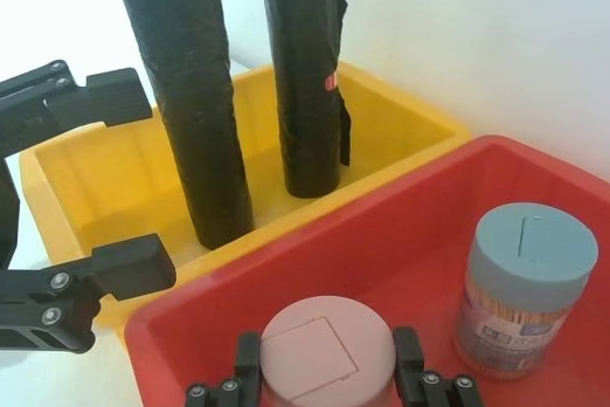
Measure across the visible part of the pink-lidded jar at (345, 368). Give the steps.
Actual size ≈ 4.5 cm
Edges: (262, 368), (394, 368)
Size in pixels = 394 − 262 = 132 px
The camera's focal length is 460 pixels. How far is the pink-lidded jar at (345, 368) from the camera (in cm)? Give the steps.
Depth = focal length × actual size / size in pixels = 460 × 4.5 / 132 = 15.7 cm
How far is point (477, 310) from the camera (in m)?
0.211
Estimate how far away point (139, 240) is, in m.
0.125
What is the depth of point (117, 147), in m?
0.320
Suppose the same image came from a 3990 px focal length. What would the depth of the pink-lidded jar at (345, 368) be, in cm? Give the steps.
Depth = focal length × actual size / size in pixels = 3990 × 4.5 / 132 = 136.0 cm
